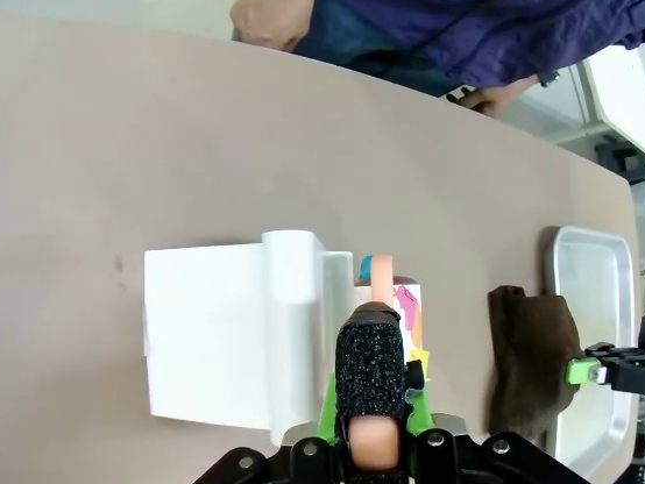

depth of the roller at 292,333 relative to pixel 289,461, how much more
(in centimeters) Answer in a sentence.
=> From the viewpoint, the roller at 292,333 is farther than pixel 289,461 by approximately 11.3cm.
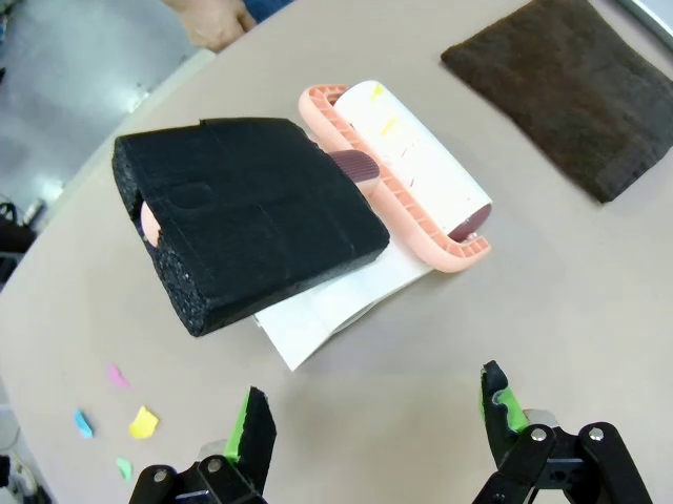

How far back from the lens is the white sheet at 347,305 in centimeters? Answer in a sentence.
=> Looking through the camera, the white sheet at 347,305 is about 16.7cm away.
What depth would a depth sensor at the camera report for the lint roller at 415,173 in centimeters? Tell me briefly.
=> The lint roller at 415,173 is at a depth of 19.6cm.
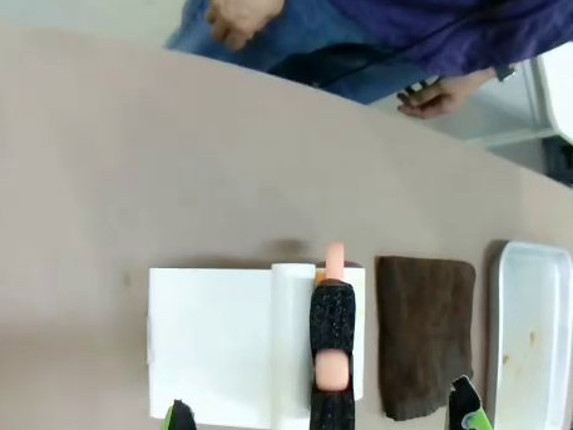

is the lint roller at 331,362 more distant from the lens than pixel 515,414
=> no
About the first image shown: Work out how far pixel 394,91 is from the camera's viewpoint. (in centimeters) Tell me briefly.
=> Measured from the camera, pixel 394,91 is 37.7cm away.
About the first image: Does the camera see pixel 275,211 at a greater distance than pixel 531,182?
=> no
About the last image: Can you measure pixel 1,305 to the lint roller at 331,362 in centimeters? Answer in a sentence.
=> Taking depth into account, pixel 1,305 and the lint roller at 331,362 are 19.9cm apart.
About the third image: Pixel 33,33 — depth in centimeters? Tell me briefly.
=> The distance from the camera to pixel 33,33 is 26.3cm.
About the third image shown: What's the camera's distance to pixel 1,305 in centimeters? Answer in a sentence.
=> Relative to the camera, pixel 1,305 sits at a depth of 23.6cm.
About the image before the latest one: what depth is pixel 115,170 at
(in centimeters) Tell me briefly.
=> The image puts pixel 115,170 at a depth of 11.4cm.
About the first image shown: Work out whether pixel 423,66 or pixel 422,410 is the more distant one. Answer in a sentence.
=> Of pixel 423,66 and pixel 422,410, the one farther from the camera is pixel 423,66.
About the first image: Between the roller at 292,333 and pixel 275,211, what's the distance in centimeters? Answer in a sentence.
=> The Euclidean distance from the roller at 292,333 to pixel 275,211 measures 11.9cm.
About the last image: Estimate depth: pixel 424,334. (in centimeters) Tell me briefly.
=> The estimated depth of pixel 424,334 from the camera is 44.3cm.
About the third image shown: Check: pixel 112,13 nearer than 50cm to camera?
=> no
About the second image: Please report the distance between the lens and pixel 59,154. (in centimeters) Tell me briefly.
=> The camera sees pixel 59,154 at a depth of 107.0cm.
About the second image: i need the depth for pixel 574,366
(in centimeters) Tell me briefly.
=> Pixel 574,366 sits 21.1cm from the camera.
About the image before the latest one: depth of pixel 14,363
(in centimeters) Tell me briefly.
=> The distance between the lens and pixel 14,363 is 30.0cm.
